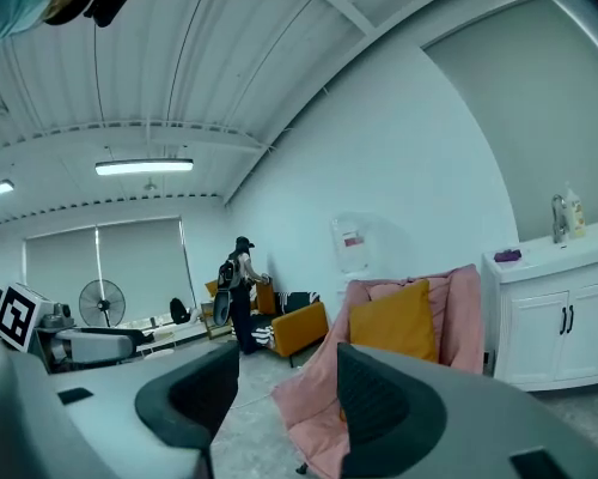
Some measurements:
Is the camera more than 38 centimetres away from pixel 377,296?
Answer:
Yes
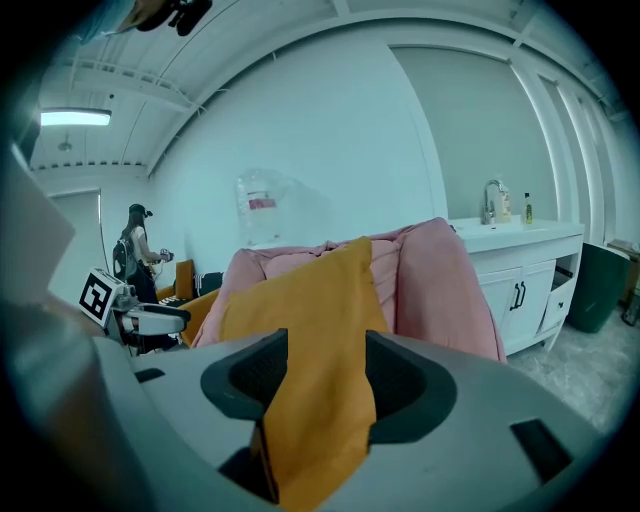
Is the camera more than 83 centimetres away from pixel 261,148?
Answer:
Yes
